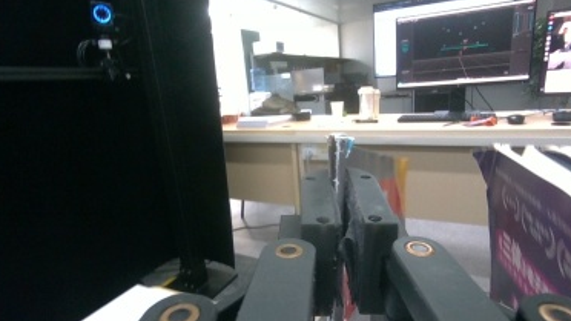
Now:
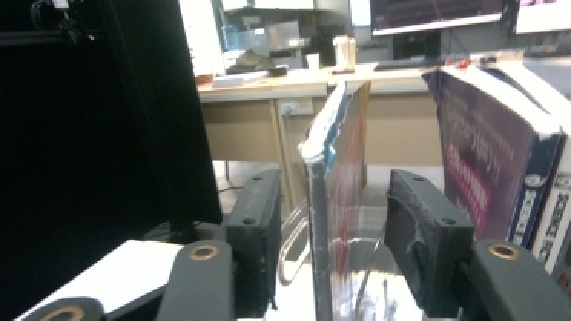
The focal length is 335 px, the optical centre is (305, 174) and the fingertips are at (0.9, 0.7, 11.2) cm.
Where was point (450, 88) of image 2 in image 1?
[507, 172]
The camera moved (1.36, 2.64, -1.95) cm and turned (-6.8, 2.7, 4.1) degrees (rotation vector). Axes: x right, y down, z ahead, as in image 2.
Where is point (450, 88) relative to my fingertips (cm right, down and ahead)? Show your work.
Same point in image 1: (507, 172)
Lens distortion: small
Without the rotation = (507, 172) rotated by (6.8, -2.7, -4.1) degrees = (486, 119)
Shift in x = 486 − 450 = 36 px
Pixels from centre = 486 − 305 = 181 px
Depth = (focal length × move right − pixels from centre × move ahead) ÷ shift = (335 × 1.36 − 181 × (-1.95)) ÷ 36 = (455.6 − (-352.95)) ÷ 36 = 808.55 ÷ 36 = 22.5 cm
Right of the camera = (x − centre x) × depth ÷ focal length = (450 − 305) × 22.5 ÷ 335 = 9.7 cm
Down from the camera = (y − centre y) × depth ÷ focal length = (88 − 174) × 22.5 ÷ 335 = -5.8 cm
Offset = (right, down, depth) − fingertips = (9.7, -5.8, 22.5) − (0.9, 0.7, 11.2) = (8.8, -6.5, 11.3) cm
If I closed now, would that point be between the fingertips? no
